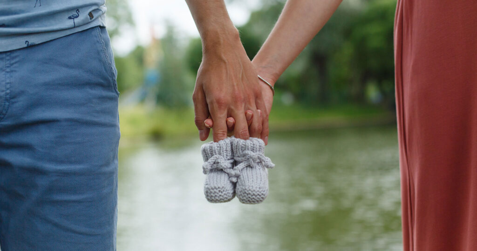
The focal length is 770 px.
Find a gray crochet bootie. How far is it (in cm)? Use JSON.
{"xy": [251, 170], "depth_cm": 119.7}
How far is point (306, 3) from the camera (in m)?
1.316
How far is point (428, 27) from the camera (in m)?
1.153
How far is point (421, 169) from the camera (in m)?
1.159
